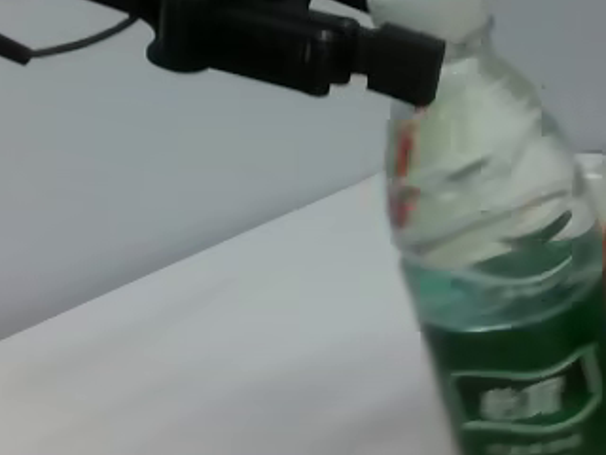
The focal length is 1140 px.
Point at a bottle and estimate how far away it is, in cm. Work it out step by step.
Pixel: (491, 205)
Edges: (403, 259), (591, 201)
Size in pixels = sqrt((591 - 403)**2 + (259 - 201)**2) = 197 px
Actual size ~ 6.1 cm
Distance from the camera = focal length * actual size / size in pixels = 1140 * 6.1 / 197 = 35.3 cm
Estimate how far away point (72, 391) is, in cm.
63.9
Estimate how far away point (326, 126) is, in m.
0.896
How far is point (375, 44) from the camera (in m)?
0.310
